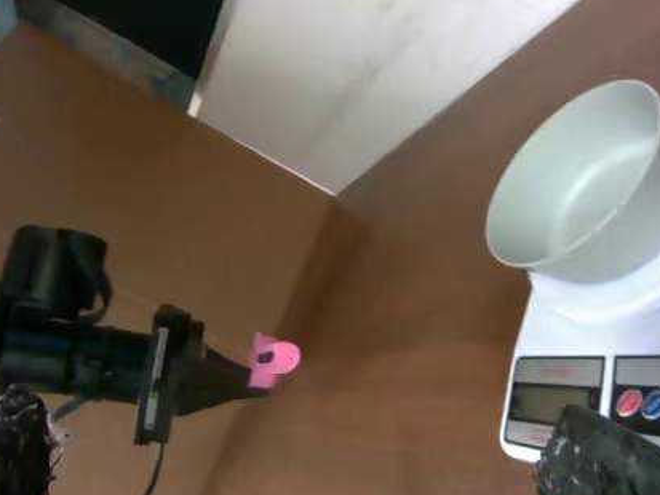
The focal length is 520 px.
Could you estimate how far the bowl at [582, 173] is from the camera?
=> About 346 mm from the camera.
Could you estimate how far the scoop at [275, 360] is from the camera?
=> About 413 mm from the camera.
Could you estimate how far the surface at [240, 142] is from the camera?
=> About 1138 mm from the camera.
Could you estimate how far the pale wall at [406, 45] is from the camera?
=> About 747 mm from the camera.
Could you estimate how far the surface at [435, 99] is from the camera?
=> About 816 mm from the camera.
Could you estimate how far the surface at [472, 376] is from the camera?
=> About 423 mm from the camera.
